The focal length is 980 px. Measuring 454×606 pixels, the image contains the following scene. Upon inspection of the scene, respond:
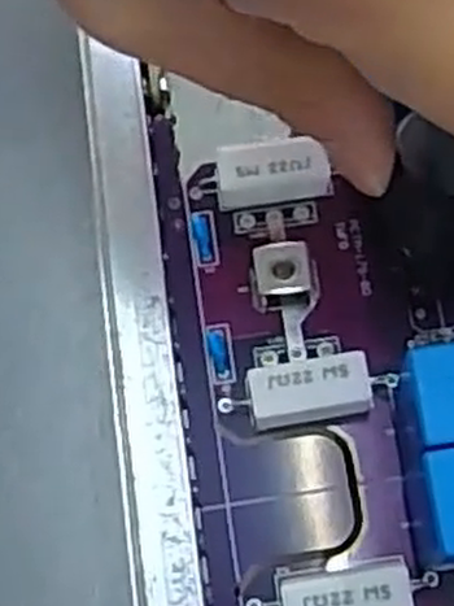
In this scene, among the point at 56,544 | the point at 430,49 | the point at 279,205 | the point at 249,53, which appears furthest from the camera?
the point at 279,205

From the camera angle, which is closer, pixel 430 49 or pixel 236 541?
pixel 430 49

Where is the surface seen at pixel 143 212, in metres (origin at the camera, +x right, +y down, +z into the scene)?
(-0.016, -0.018, 0.193)

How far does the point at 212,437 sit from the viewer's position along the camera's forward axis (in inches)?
7.27

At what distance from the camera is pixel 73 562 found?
6.51 inches

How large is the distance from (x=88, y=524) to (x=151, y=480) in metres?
0.014

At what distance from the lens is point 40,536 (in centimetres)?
16.7

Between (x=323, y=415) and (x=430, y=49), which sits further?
(x=323, y=415)

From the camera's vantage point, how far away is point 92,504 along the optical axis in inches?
6.64

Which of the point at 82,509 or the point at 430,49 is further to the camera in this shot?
the point at 82,509

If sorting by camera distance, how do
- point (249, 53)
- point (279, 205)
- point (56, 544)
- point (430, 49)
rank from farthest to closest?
point (279, 205) > point (56, 544) > point (249, 53) > point (430, 49)

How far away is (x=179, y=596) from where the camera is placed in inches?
6.62

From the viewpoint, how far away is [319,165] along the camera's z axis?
190mm

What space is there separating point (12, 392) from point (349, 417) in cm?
6.2

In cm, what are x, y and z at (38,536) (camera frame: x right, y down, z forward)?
(-3.2, 4.0, 16.7)

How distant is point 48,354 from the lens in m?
0.179

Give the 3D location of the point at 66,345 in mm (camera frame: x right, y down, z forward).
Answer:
(-29, 8, 179)

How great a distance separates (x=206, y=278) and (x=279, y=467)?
0.132ft

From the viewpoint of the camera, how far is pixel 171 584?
6.65 inches

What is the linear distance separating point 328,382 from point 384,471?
20 millimetres

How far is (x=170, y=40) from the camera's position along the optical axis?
0.470 ft

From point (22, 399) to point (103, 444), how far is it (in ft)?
0.056
